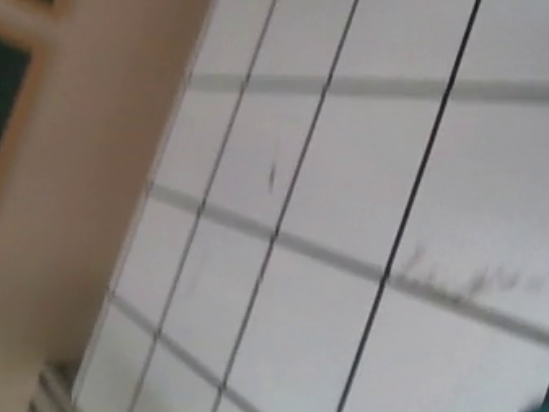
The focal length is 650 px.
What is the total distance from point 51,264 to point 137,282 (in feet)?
0.426

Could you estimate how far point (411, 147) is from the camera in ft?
1.102

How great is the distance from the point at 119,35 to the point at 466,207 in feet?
1.376

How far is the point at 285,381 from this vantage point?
1.177ft

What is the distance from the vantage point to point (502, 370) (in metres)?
0.261

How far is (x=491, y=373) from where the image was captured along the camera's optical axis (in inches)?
10.39

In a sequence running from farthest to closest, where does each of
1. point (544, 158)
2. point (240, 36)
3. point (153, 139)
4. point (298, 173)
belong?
point (153, 139) > point (240, 36) > point (298, 173) > point (544, 158)

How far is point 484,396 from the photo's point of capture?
0.264 m

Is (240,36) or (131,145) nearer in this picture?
(240,36)

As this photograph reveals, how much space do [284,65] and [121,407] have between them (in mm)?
284

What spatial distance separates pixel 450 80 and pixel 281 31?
17.7 cm

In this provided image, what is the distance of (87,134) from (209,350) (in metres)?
0.278

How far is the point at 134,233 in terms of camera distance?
0.562m

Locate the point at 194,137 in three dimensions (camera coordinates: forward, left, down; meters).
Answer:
(0.527, 0.065, -0.056)

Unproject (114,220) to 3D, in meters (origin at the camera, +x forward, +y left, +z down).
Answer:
(0.635, 0.158, 0.014)

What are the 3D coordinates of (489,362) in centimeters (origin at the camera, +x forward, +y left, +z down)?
(26.6, -8.9, 6.5)

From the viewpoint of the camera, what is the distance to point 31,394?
62.9 cm

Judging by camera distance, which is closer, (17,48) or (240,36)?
(240,36)

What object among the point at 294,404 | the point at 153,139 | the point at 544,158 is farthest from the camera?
the point at 153,139

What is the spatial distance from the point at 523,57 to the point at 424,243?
0.098 meters

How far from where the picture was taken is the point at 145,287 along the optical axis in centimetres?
51.7

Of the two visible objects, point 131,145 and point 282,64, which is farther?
point 131,145

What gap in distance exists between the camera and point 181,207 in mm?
510
